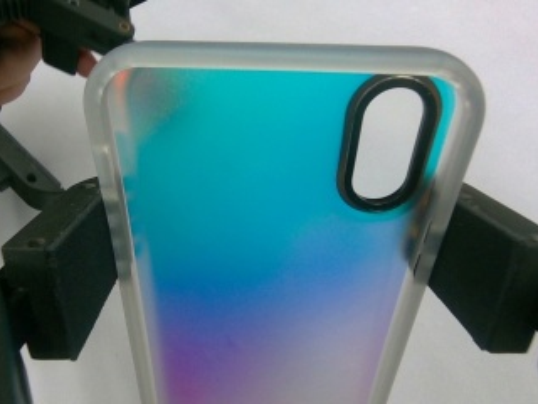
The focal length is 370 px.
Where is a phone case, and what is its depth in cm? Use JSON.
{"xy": [261, 253], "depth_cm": 8.2}
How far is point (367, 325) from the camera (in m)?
0.091
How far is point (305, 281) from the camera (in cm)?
8.5
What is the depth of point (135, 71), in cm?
6.5
